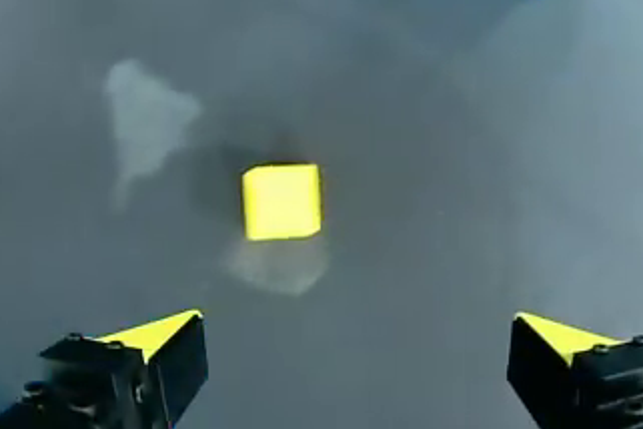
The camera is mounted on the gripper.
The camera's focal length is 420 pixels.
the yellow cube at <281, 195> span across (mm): 34
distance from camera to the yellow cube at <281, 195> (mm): 183
